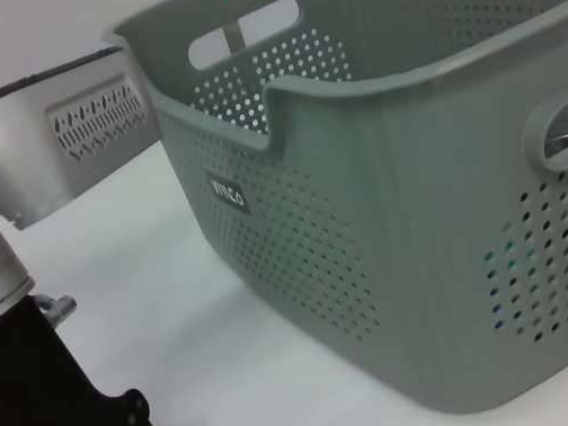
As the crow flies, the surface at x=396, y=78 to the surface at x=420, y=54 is 14.3 inches.
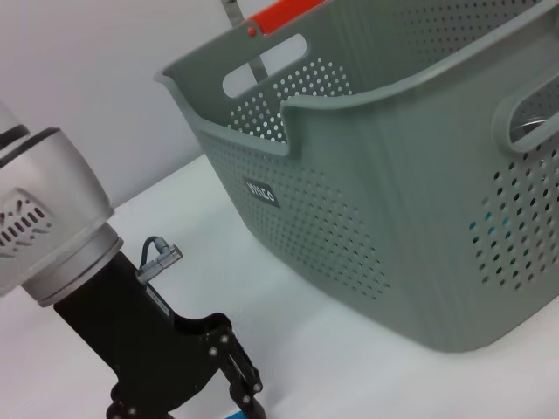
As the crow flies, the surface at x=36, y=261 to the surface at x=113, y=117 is 22.4 inches.
